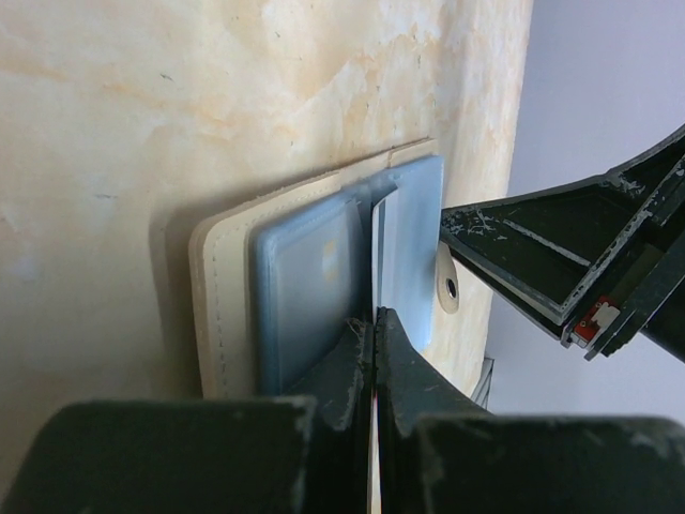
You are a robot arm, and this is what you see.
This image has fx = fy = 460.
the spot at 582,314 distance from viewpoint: 0.183 metres.
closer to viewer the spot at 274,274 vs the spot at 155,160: The spot at 155,160.
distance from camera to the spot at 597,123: 0.496 metres.
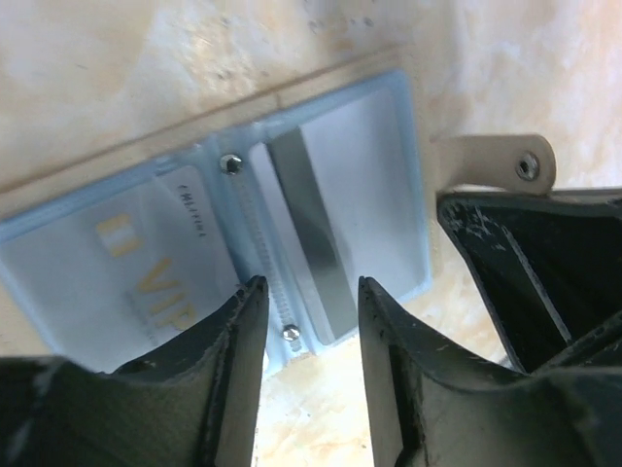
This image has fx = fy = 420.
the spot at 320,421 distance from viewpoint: 0.198 metres.
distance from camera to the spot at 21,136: 0.107 metres.
